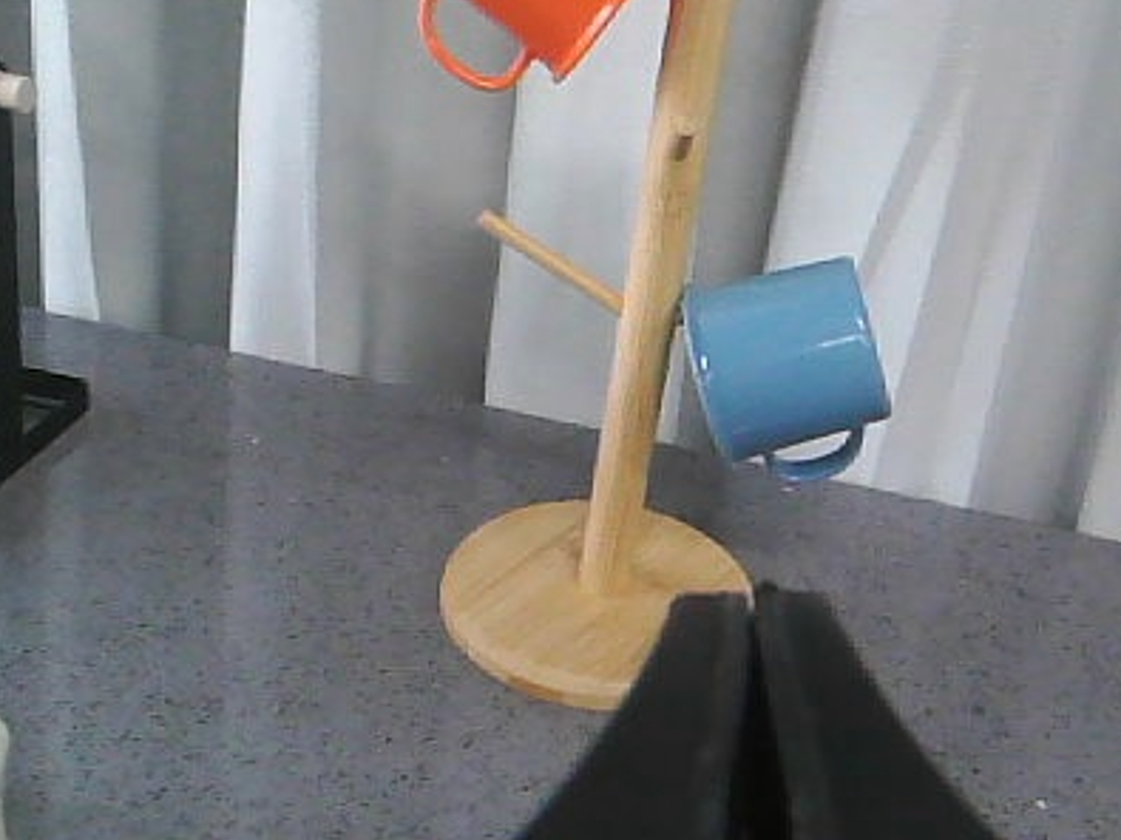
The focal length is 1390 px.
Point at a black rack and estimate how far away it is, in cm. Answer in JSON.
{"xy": [32, 404], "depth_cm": 63.5}
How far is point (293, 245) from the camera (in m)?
0.690
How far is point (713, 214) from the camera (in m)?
0.693
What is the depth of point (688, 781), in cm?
8.3
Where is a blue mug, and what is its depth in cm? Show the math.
Pixel: (784, 353)
Edges: (702, 397), (878, 353)
Apparent size = sqrt((878 - 702)^2 + (397 - 353)^2) = 181 px
True size: about 6.7 cm
Distance from the camera = focal length * true size / apparent size = 1390 * 6.7 / 181 = 51.5 cm
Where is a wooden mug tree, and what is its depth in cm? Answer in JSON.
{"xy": [557, 594], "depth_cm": 56.3}
